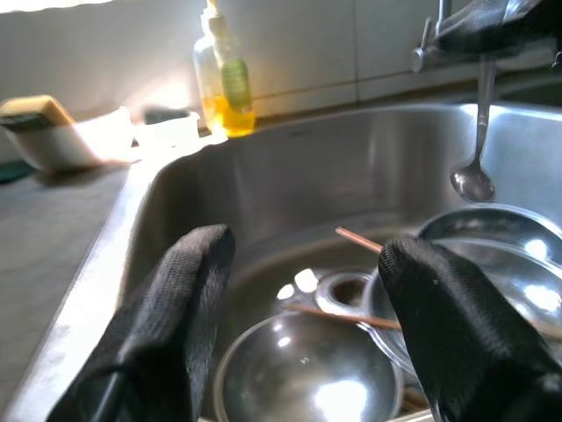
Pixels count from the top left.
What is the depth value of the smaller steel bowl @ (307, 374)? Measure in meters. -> 0.303
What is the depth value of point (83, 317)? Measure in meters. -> 0.174
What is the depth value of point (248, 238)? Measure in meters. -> 0.522
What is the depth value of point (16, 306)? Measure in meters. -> 0.193
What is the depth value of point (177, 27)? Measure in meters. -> 0.490
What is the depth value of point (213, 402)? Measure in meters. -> 0.273
